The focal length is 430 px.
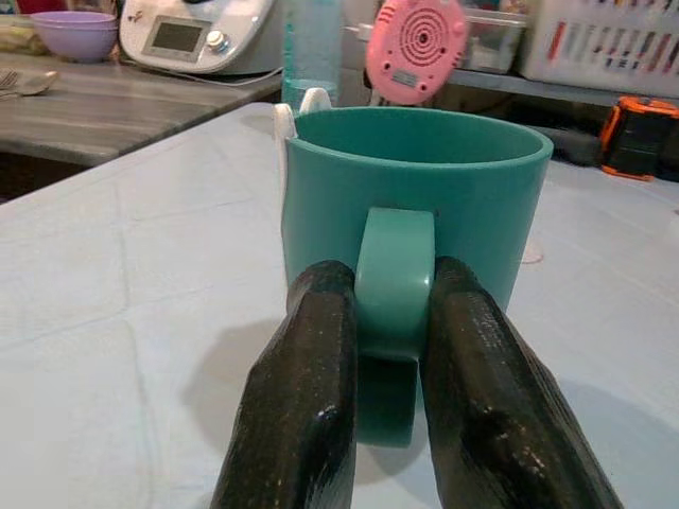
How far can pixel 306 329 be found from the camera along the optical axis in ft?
0.221

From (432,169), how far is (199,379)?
144mm

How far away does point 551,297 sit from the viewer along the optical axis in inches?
11.05

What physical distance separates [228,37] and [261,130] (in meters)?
0.313

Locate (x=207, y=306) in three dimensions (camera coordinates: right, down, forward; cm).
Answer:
(-7.2, 3.2, 23.2)

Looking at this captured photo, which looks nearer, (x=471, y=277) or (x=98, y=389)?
(x=471, y=277)

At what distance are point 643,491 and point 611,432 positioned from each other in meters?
0.027

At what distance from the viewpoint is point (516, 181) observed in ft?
0.351

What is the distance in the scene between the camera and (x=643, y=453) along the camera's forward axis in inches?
7.17

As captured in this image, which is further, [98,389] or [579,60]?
[579,60]

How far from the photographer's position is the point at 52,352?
192 mm

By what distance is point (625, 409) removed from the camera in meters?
0.202

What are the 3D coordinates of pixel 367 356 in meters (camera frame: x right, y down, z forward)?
(0.005, 0.022, 0.085)

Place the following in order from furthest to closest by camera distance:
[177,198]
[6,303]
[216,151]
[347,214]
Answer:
[216,151]
[177,198]
[6,303]
[347,214]

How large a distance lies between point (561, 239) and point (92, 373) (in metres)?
0.346

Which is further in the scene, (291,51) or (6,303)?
(291,51)

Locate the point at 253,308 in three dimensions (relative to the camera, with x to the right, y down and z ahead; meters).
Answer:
(-0.048, 0.033, 0.236)

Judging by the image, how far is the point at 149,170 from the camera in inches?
15.79

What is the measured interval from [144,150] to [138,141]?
0.027 meters

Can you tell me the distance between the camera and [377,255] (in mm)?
86

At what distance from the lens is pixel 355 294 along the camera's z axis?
0.081m

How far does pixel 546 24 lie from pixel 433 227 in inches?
24.07

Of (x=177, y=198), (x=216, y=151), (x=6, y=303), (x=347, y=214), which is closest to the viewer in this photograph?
(x=347, y=214)
